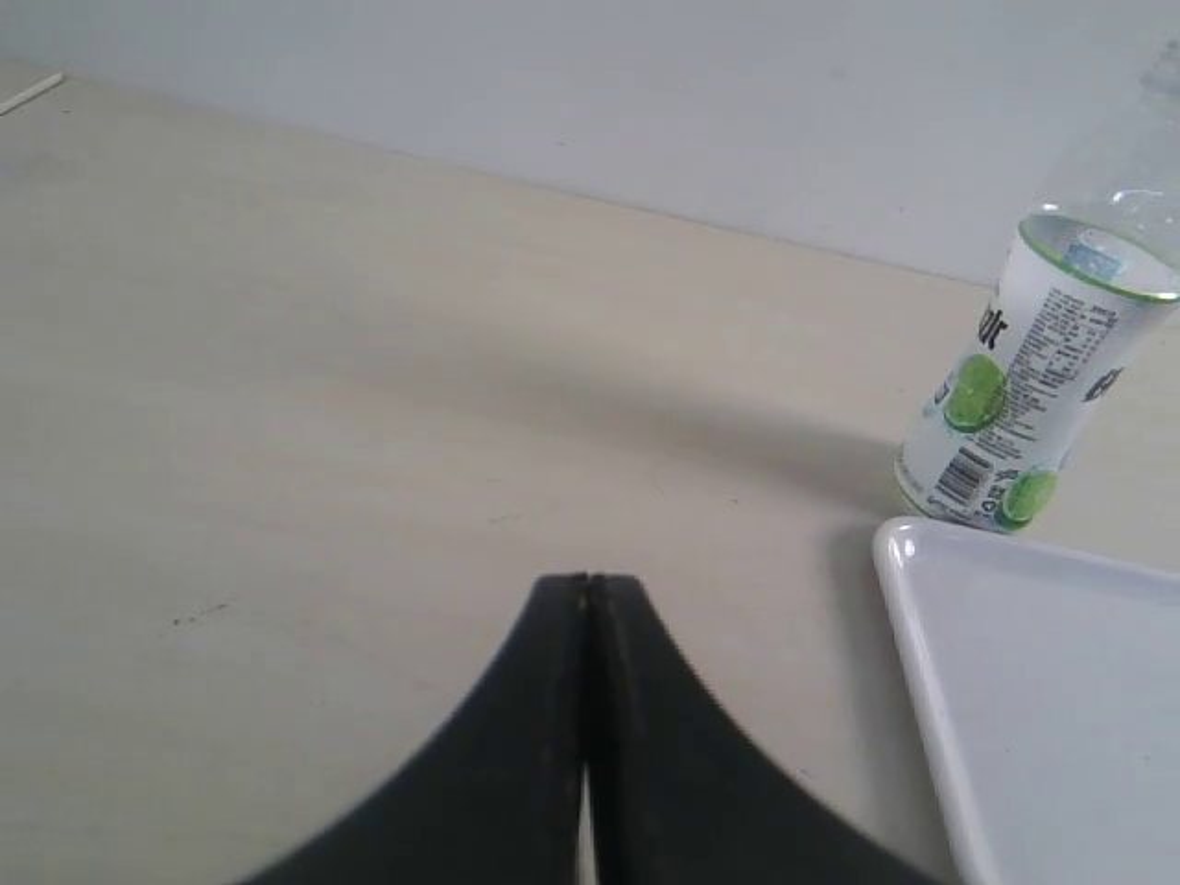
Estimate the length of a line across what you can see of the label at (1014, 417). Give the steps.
Actual span: about 14.0 cm
Opposite edges: (959, 521), (1112, 237)
Apparent span = sqrt((1112 - 959)^2 + (521 - 237)^2) = 323 px
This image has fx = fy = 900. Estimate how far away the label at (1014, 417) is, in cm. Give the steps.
Distance = focal length * actual span / apparent span = 900 * 14.0 / 323 = 39.0 cm
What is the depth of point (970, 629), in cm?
38.0
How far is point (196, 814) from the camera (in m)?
0.253
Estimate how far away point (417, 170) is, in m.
0.628
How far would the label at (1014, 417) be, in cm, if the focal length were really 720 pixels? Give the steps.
Distance = focal length * actual span / apparent span = 720 * 14.0 / 323 = 31.2 cm
